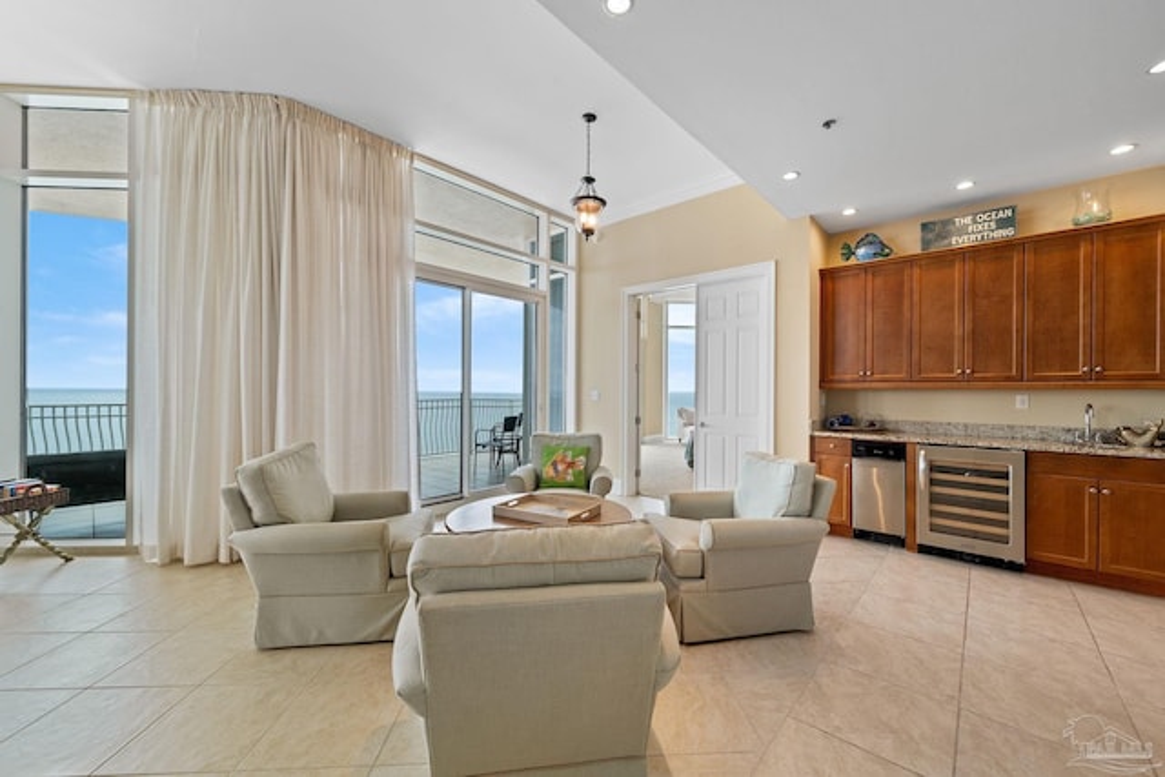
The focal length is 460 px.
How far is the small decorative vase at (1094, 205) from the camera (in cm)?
338.6
